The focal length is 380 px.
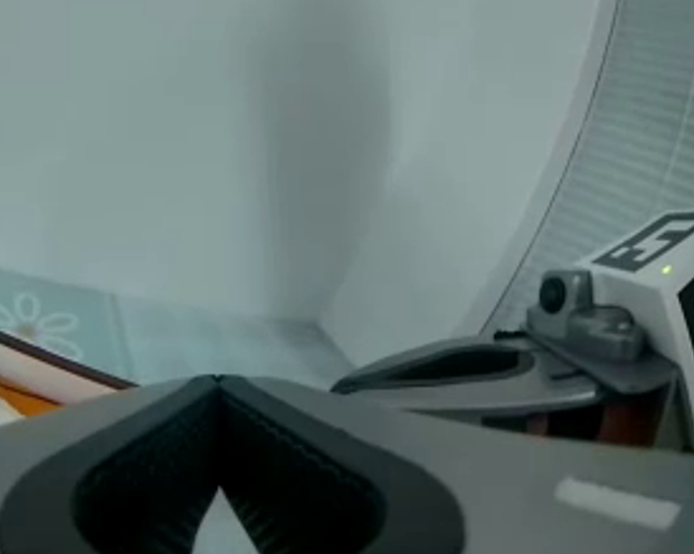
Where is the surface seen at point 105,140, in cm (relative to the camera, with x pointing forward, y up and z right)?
(43.6, 18.7, -33.3)

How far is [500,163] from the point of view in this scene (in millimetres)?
692

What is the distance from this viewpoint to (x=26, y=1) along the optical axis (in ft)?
0.916

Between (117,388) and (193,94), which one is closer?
(117,388)

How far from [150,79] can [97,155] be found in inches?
5.40

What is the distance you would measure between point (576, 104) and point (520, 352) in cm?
62.4

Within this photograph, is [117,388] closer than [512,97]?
Yes

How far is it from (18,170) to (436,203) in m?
0.728

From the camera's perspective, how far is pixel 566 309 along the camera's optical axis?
18.6 cm

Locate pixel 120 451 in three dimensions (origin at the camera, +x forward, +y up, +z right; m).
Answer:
(0.063, -0.036, -0.041)

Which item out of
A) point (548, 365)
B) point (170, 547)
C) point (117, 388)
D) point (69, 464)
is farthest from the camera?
point (117, 388)

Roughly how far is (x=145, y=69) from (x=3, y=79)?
199 millimetres

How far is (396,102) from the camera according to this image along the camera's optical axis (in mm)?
736

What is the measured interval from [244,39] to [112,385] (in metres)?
0.506

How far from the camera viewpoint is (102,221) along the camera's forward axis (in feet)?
1.616

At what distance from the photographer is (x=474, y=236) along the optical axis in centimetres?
71.4

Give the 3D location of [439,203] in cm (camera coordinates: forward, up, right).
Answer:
(75.9, 13.8, 18.3)

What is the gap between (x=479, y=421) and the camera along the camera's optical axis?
142 millimetres

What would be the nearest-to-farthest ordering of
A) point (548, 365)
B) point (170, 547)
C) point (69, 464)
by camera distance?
point (69, 464) < point (170, 547) < point (548, 365)

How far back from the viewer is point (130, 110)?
439mm

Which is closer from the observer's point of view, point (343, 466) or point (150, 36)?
point (343, 466)

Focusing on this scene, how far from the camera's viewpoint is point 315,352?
78.6cm

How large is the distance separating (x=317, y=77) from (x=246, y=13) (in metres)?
0.169
